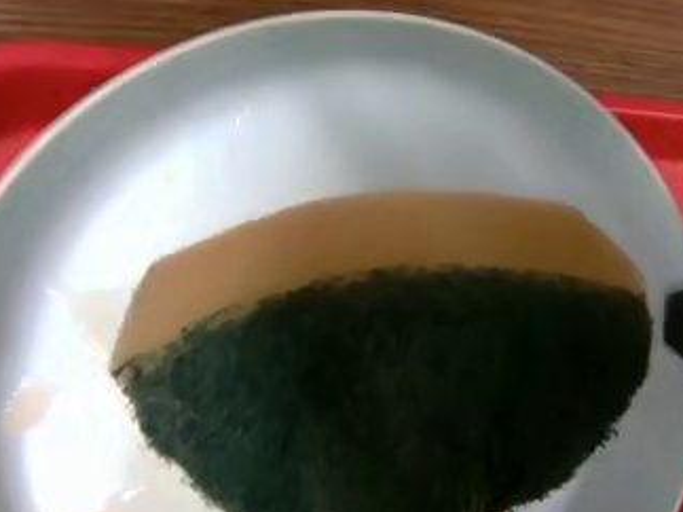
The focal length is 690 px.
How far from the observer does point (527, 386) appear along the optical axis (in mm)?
68

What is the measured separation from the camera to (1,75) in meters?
0.144

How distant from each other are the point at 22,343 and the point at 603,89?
16.8 cm

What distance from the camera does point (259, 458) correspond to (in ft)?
0.223

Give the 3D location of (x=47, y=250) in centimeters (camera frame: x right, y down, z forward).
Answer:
(-6.2, -0.1, 15.5)

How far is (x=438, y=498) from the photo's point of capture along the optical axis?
0.223 ft

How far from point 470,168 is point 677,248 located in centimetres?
5.7

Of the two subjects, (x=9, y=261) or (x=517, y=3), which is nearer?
(x=9, y=261)

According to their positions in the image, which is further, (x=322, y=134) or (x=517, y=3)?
(x=517, y=3)

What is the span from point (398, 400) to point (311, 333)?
0.011 metres

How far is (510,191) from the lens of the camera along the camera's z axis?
0.572 feet

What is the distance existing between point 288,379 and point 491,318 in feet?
0.067

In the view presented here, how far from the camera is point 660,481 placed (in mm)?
183

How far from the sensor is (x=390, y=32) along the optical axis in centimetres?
15.1

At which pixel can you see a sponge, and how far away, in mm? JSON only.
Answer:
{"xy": [385, 392], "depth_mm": 66}

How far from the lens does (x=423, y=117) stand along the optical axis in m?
0.165

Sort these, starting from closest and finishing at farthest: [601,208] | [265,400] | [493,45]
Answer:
[265,400], [493,45], [601,208]

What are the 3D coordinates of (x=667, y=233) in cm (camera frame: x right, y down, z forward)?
(8.3, -0.6, 16.6)
